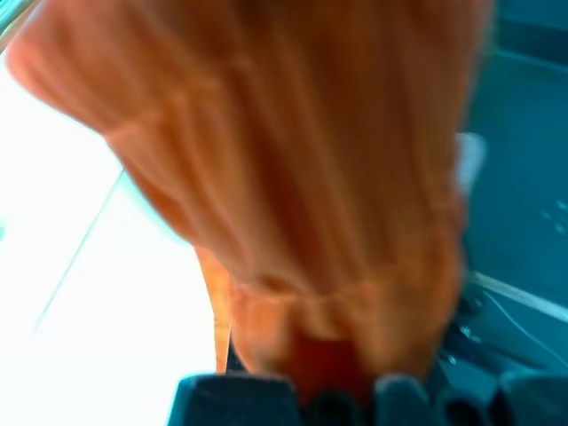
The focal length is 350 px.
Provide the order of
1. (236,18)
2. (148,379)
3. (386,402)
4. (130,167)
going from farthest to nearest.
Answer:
(148,379) → (130,167) → (236,18) → (386,402)

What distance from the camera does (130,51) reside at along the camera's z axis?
9.1 cm

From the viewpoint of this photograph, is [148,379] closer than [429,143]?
No

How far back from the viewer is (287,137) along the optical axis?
94 millimetres

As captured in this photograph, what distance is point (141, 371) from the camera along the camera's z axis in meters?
0.34

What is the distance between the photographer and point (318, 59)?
0.09 metres

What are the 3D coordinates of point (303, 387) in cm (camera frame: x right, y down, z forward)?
(0.6, 4.2, 8.3)

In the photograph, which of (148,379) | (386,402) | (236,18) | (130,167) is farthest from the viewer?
(148,379)

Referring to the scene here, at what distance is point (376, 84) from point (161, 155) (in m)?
0.07

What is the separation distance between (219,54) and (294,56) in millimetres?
18

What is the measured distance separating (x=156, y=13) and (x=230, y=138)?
3.4 centimetres

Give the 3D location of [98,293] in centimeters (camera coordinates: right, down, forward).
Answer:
(-21.7, 9.8, 41.6)

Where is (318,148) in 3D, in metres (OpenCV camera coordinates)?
(0.010, -0.017, 0.095)

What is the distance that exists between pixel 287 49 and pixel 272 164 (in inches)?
1.15

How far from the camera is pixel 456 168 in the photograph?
0.11 metres

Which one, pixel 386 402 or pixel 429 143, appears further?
pixel 429 143

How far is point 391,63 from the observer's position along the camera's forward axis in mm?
92

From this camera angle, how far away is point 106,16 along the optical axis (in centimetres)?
8.5

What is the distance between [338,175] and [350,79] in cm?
2.5

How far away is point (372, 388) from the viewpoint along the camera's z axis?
2.47 inches

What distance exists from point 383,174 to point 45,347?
481 mm

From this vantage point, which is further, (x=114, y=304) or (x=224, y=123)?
(x=114, y=304)

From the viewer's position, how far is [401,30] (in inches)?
3.62
